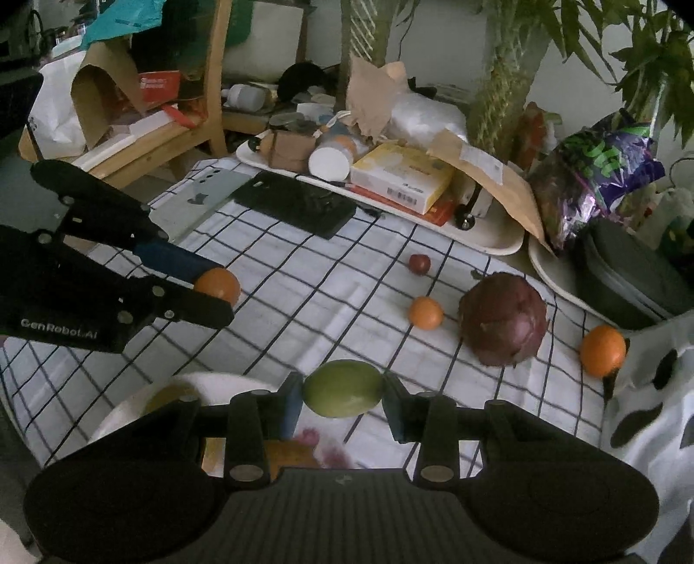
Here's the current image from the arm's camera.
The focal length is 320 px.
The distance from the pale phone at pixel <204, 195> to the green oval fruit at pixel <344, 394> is 34.4cm.
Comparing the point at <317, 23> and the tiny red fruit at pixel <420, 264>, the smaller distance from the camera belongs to the tiny red fruit at pixel <420, 264>.
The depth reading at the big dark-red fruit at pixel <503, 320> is 21.8cm.
